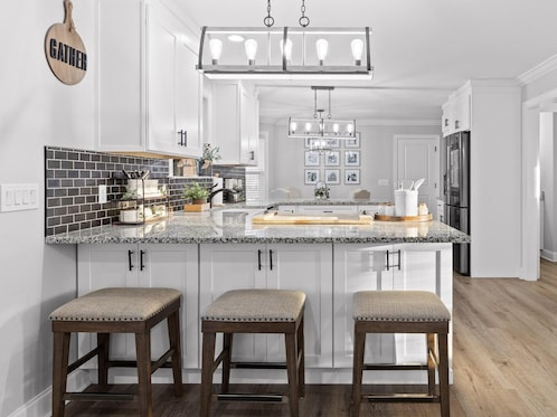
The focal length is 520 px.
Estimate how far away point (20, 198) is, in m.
2.351
